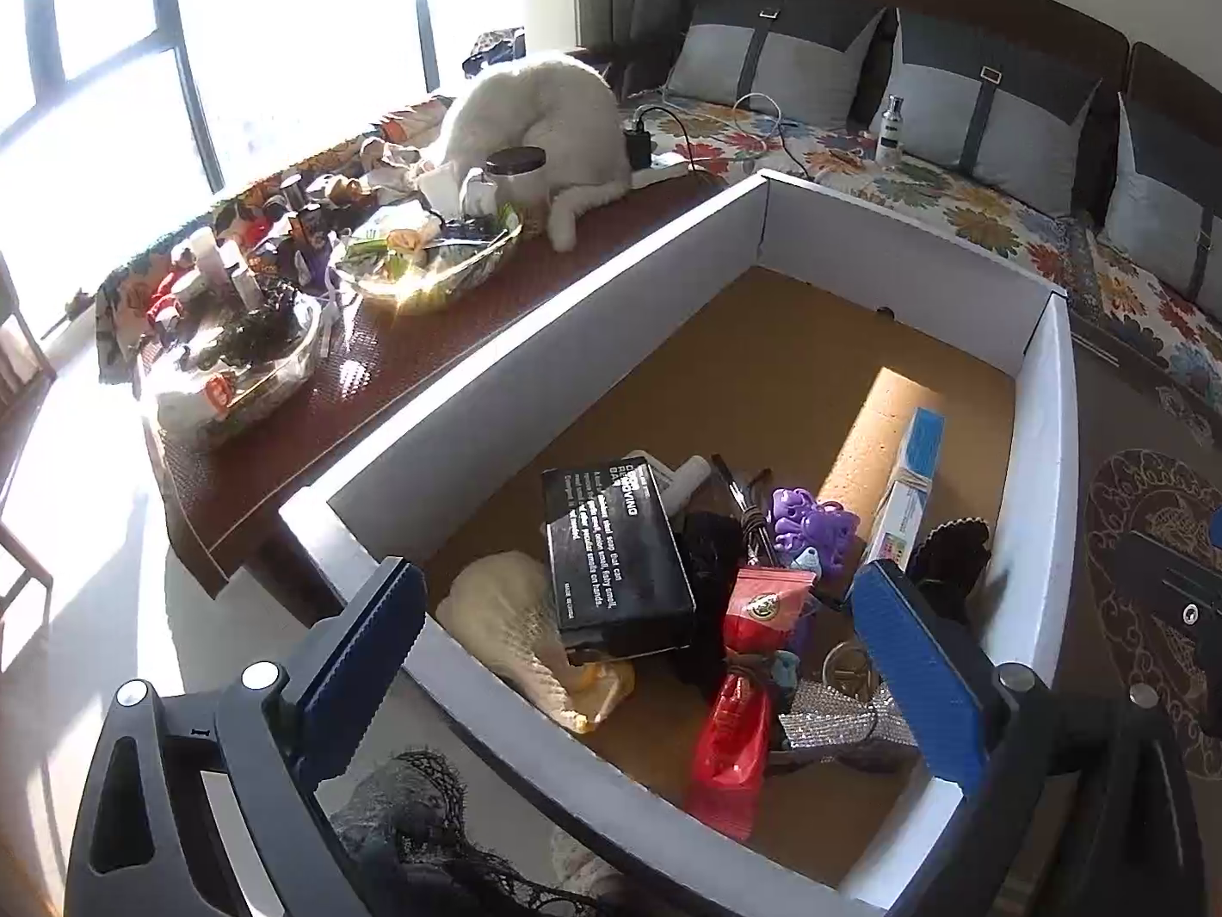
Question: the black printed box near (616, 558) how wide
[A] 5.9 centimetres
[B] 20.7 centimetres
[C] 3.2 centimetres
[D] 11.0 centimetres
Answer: [A]

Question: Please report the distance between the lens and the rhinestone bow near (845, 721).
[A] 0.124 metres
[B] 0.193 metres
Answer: [B]

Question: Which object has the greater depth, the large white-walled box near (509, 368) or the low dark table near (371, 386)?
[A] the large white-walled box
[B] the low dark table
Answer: [B]

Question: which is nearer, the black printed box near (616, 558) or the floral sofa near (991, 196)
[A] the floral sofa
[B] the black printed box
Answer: [B]

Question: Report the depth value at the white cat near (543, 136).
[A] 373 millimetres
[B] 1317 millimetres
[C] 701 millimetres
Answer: [C]

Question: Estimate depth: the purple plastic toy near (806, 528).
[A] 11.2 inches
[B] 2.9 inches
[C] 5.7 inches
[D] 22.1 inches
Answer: [A]

